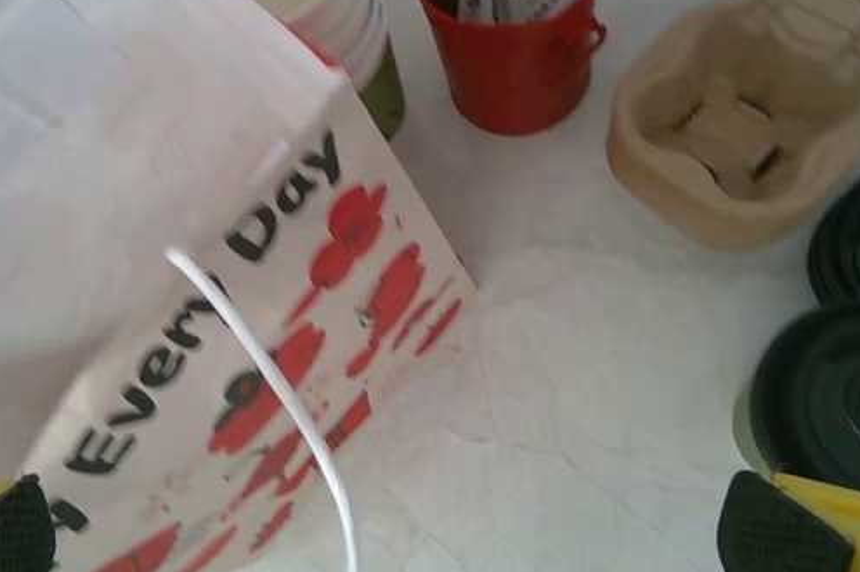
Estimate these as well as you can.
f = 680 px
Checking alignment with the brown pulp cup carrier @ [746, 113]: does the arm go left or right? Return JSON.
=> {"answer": "right"}
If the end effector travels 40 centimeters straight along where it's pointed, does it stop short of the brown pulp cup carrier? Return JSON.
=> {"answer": false}
